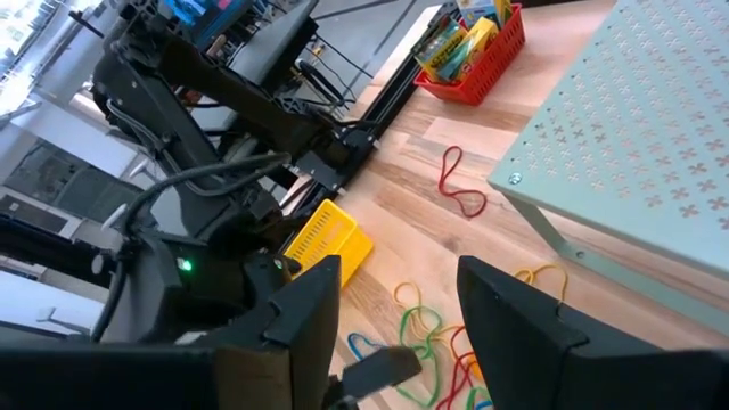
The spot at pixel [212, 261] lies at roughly 25.1 centimeters from the camera.
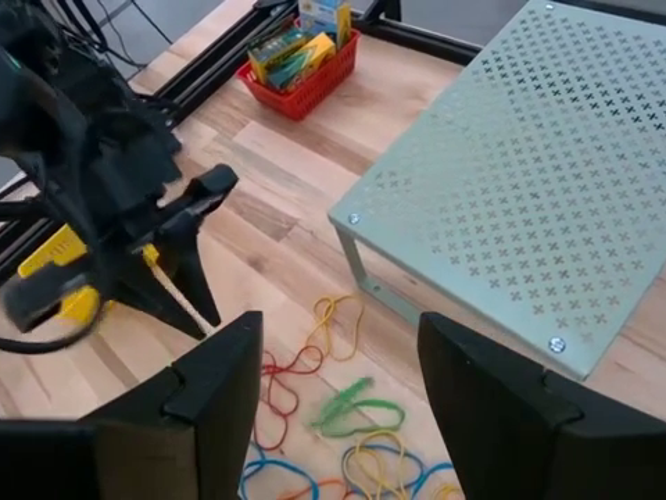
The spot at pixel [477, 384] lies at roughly 7.8 centimeters from the camera.
